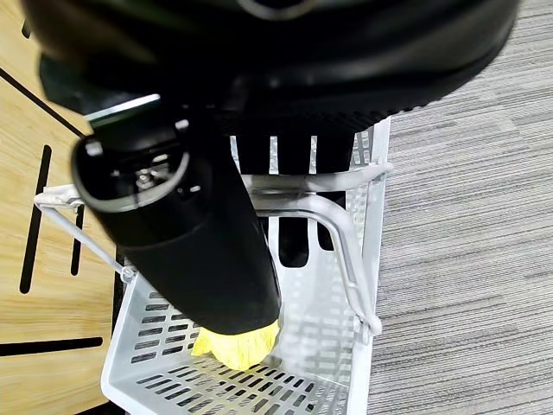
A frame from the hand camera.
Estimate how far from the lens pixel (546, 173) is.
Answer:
Somewhere near 61.1 centimeters.
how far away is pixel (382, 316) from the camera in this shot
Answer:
Close to 55.2 centimeters.
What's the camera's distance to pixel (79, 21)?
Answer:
The depth is 4.0 centimeters.
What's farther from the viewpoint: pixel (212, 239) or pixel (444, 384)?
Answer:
Probably pixel (444, 384).
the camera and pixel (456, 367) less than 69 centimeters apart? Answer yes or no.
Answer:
yes
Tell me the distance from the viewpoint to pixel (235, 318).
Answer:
The camera is 8.9 centimeters from pixel (235, 318).
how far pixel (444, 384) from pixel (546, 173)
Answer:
They're about 54.5 centimeters apart.
